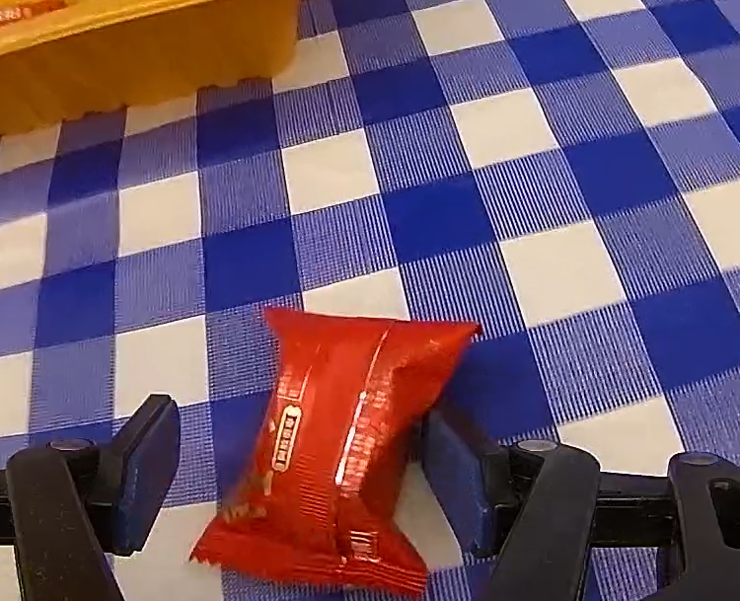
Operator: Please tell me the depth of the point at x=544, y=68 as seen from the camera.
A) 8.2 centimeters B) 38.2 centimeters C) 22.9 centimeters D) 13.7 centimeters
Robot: C)
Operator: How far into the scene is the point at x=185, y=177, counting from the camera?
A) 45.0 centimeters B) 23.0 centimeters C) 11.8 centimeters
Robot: B)
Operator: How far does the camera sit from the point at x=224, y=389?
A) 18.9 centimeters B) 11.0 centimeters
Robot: A)
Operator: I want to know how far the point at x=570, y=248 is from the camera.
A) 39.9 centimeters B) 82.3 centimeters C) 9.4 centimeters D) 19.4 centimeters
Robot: D)
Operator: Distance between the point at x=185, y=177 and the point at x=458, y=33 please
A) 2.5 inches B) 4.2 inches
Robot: B)
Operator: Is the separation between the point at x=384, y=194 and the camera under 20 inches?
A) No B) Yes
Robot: B)
